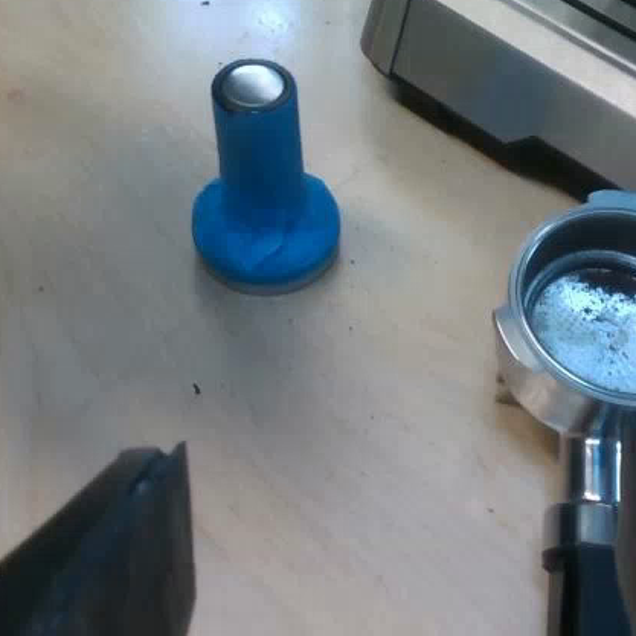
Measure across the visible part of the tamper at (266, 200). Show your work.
Actual size ≈ 7.3 cm
Endpoints: (266, 61), (266, 289)
Size in the image = 289 − 61 = 228 px
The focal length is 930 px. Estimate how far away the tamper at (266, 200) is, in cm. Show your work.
Distance = focal length × actual size ÷ size in the image = 930 × 7.3 ÷ 228 = 29.8 cm
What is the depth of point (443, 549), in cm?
26.4
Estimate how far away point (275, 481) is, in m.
0.273
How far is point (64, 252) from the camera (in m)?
0.319
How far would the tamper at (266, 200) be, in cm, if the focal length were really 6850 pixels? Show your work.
Distance = focal length × actual size ÷ size in the image = 6850 × 7.3 ÷ 228 = 219.3 cm
